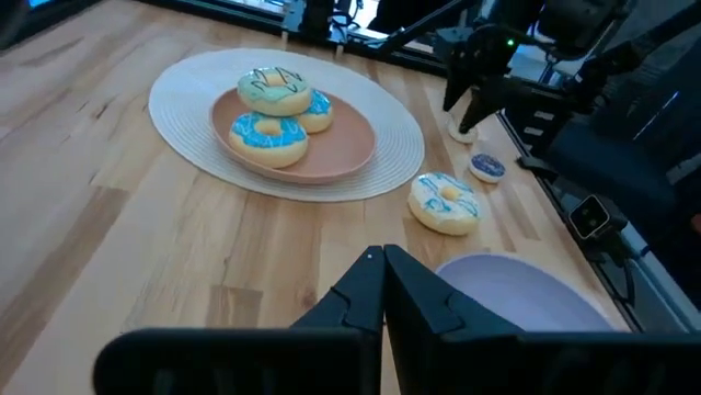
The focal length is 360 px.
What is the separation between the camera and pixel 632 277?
1.284 ft

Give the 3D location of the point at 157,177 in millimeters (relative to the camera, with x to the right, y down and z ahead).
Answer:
(-189, -23, 340)

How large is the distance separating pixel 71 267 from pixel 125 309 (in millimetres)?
56

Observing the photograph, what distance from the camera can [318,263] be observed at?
1.033 ft

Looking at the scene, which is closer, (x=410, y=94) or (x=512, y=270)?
(x=512, y=270)

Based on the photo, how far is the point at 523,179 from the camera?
0.520 meters

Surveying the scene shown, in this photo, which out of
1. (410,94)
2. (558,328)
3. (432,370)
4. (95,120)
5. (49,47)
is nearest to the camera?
(432,370)

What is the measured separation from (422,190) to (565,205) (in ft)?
0.774

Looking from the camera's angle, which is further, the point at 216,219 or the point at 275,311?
the point at 216,219

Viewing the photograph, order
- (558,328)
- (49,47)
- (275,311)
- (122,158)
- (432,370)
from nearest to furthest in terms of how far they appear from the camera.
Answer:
(432,370), (275,311), (558,328), (122,158), (49,47)

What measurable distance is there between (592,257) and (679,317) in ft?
5.793

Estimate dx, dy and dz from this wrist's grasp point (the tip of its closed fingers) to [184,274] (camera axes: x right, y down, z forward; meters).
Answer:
(-0.141, 0.038, 0.165)

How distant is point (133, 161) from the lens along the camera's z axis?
13.64 inches

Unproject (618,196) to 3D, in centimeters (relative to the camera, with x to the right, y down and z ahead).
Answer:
(104.0, -1.6, 137.7)

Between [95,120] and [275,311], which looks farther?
[95,120]

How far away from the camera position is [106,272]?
26.0 cm

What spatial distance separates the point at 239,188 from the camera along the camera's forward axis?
1.175 ft

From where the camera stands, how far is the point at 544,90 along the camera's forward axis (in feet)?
2.633

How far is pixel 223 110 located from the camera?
41.3cm

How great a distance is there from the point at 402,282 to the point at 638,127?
8.043 ft

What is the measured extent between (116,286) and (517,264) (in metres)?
0.344

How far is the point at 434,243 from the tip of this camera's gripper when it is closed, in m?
0.275

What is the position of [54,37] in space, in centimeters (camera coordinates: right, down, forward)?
(-40.4, -22.0, 47.5)

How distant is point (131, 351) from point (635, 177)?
1806mm

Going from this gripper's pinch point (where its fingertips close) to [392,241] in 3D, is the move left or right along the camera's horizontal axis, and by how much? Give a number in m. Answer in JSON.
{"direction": "right", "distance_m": 0.030}

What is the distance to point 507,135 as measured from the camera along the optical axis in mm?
621

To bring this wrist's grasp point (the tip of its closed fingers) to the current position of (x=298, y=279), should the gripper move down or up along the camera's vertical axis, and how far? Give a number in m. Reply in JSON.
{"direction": "down", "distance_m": 0.047}
